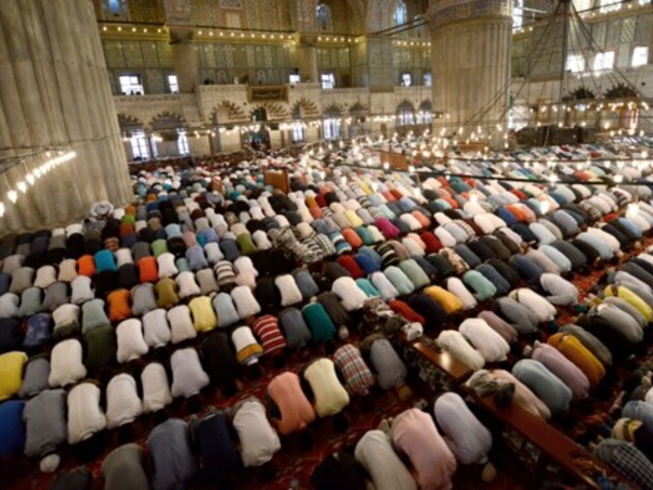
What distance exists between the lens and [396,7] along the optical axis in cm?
2735

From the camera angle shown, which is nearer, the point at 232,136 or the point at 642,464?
the point at 642,464

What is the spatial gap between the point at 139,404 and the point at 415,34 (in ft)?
102

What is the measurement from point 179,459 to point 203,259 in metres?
4.93

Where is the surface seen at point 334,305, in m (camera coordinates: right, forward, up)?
(0.13, 6.20, -0.92)

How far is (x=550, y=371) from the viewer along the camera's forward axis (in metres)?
4.53

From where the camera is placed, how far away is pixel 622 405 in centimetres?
432

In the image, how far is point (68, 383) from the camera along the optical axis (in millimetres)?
5184

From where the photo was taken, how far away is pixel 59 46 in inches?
406

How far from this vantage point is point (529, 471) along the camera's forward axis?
3937 mm

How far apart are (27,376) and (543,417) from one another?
596 centimetres

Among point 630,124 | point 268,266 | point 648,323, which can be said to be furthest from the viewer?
point 630,124

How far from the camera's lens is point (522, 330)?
5.61m

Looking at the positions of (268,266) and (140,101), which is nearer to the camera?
(268,266)

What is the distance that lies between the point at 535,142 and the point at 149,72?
2067cm

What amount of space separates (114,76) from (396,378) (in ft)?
79.6

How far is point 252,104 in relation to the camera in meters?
23.7

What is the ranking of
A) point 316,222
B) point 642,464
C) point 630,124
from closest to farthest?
point 642,464 < point 316,222 < point 630,124

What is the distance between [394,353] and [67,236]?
859 centimetres

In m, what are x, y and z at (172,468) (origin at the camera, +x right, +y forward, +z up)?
(-1.41, 3.80, -2.06)

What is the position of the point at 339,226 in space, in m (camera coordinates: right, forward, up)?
(0.33, 9.88, 0.46)

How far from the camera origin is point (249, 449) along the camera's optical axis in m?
3.99
